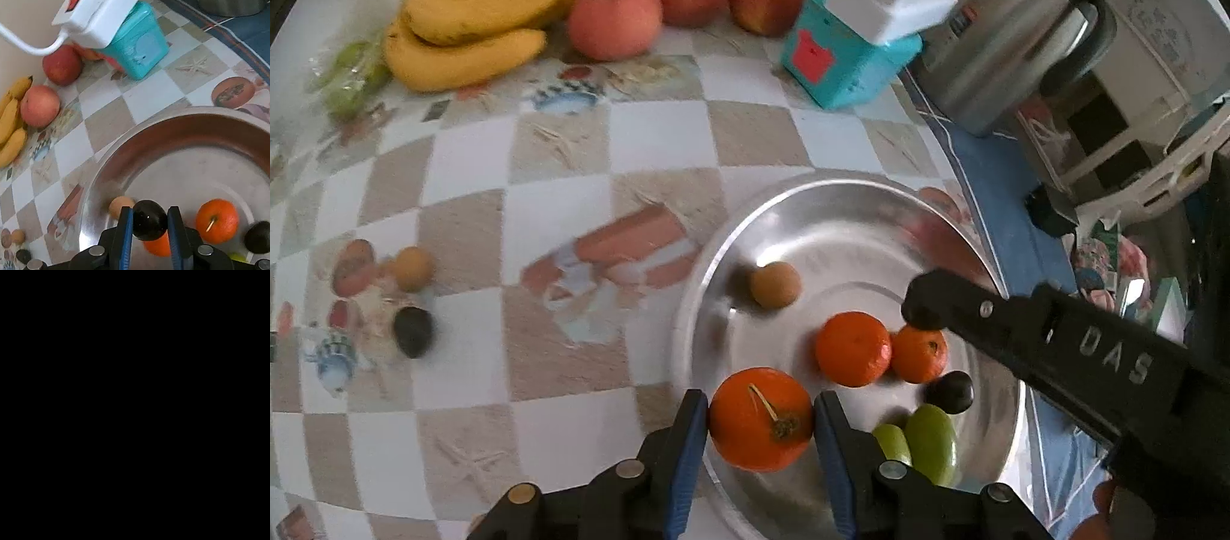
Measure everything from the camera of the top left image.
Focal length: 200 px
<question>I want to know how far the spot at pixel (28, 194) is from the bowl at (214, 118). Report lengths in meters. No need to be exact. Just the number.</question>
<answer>0.30</answer>
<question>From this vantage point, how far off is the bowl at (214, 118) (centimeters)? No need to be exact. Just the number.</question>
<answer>17</answer>
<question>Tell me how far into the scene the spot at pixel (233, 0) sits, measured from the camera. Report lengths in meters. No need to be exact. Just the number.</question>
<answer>0.23</answer>
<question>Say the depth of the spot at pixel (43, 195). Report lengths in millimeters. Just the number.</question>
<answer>277</answer>
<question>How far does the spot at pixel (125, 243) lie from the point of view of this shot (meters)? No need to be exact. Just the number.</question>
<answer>0.08</answer>
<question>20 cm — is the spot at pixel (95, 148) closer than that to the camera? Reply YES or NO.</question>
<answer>NO</answer>
